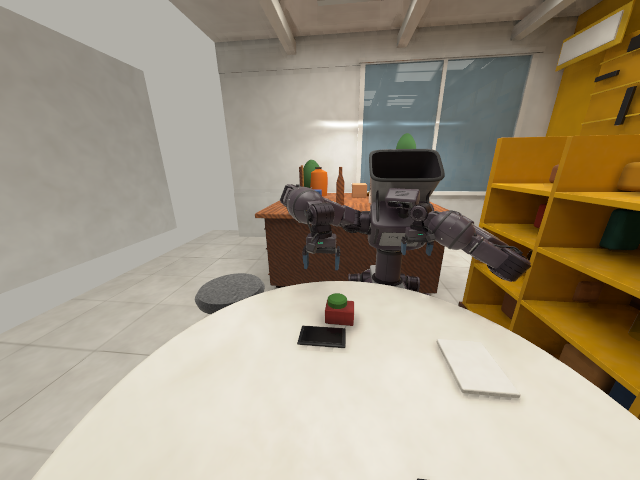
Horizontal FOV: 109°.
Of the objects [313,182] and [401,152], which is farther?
[313,182]

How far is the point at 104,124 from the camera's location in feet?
11.653

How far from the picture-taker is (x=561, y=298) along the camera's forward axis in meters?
1.422

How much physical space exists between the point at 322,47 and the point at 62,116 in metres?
3.685

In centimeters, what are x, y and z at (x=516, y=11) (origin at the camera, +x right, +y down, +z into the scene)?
(246.2, -286.3, 284.3)

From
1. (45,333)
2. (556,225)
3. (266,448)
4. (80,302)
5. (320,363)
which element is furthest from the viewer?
(80,302)

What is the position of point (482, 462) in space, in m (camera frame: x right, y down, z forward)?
(0.303, 0.415, 0.423)

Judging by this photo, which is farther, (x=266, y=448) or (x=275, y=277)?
(x=275, y=277)

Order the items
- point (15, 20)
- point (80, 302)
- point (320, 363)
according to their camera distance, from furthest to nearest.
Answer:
point (15, 20) > point (80, 302) > point (320, 363)

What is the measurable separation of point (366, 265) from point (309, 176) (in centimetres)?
165.8

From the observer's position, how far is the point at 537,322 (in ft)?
4.890

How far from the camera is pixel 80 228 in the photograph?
10.713 ft

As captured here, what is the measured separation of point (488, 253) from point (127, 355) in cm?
234.1

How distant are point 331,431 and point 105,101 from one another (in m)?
5.253

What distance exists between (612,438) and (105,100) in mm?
5650

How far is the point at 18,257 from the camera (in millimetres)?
2651

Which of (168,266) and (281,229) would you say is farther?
(168,266)

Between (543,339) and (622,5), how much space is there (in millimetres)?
3801

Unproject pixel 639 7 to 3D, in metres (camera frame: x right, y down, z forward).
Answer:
(3.269, -2.379, 2.322)

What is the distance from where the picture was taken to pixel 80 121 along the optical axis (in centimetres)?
323.2

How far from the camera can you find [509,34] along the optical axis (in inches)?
120.88

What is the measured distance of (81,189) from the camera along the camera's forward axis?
10.713 feet

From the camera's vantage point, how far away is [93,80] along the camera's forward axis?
3.383m
